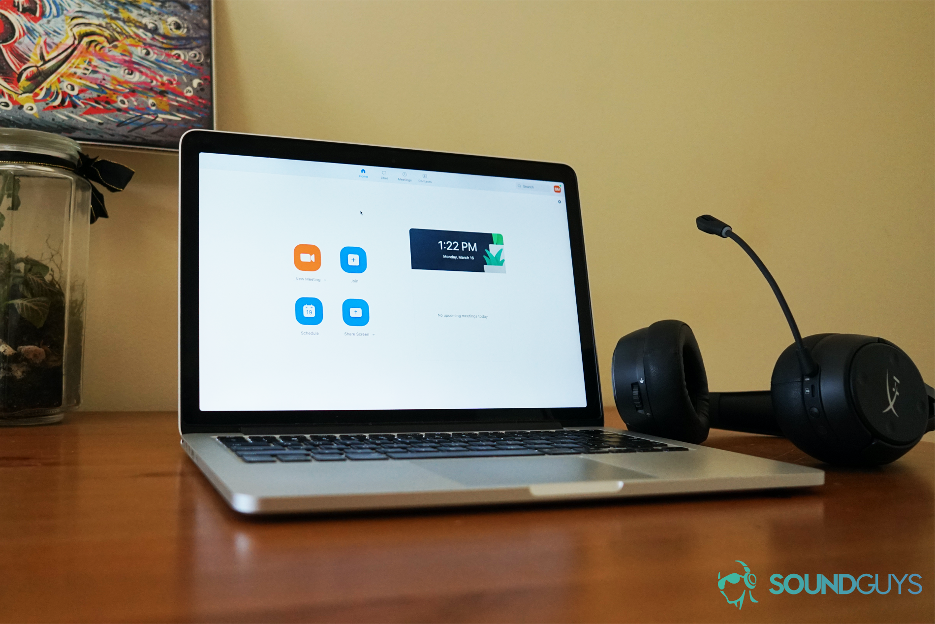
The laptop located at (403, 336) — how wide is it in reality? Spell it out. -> Twenty-six centimetres
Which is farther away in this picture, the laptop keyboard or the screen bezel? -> The screen bezel
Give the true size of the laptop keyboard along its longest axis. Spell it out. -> Twenty-seven centimetres
